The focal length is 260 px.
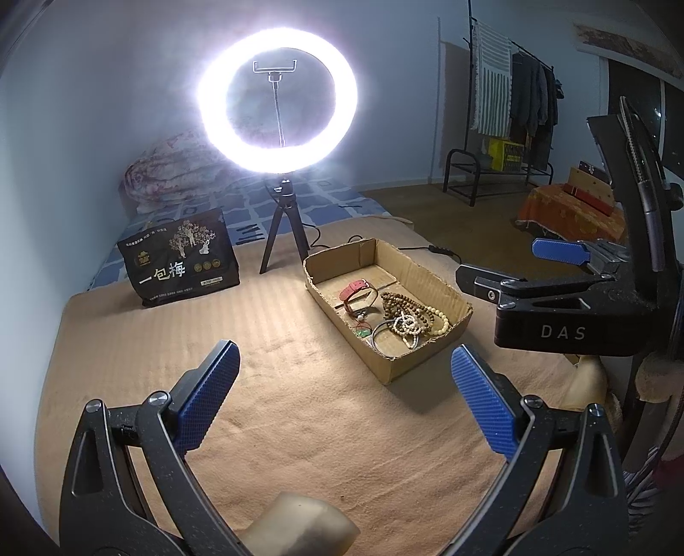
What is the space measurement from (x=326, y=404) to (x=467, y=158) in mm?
2317

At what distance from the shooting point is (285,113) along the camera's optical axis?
0.381 metres

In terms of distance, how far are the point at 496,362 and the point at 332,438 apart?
0.267 m

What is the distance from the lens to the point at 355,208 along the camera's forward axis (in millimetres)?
855

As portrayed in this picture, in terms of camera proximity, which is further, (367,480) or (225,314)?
(225,314)

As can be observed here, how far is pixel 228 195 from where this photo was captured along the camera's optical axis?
102.3 centimetres

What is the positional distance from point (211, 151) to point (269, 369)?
1.011 metres

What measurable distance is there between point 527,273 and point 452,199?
37.66 inches

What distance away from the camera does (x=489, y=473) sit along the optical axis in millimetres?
205

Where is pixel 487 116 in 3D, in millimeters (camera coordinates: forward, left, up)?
(1539, -1108, 1173)

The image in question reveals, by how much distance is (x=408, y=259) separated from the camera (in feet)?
1.542

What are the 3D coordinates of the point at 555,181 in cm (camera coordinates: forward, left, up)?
(215.5, -243.0, 100.2)

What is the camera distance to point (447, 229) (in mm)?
1465

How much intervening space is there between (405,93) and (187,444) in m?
2.198

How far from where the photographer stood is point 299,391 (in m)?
0.321

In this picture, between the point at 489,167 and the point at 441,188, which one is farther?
the point at 441,188

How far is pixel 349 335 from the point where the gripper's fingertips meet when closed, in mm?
241

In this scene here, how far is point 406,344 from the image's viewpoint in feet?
1.222

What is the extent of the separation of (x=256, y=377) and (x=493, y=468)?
341 millimetres

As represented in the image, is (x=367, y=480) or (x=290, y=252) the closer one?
(x=367, y=480)

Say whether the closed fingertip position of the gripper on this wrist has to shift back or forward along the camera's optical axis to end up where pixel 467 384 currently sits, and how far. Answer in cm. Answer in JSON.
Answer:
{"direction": "back", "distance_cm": 3.8}

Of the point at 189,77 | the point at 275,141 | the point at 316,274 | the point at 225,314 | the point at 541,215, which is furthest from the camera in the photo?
the point at 541,215

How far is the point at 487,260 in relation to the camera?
118.6 centimetres

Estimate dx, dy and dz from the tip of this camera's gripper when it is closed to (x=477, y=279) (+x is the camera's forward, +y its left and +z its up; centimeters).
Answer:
(0.7, -7.8, 2.9)

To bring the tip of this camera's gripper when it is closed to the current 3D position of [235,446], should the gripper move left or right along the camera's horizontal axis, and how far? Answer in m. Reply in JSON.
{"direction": "left", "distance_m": 0.130}

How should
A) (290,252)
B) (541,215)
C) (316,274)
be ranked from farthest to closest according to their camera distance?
(541,215)
(290,252)
(316,274)

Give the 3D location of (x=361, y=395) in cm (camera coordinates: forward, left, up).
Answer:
(31.8, -2.5, -16.5)
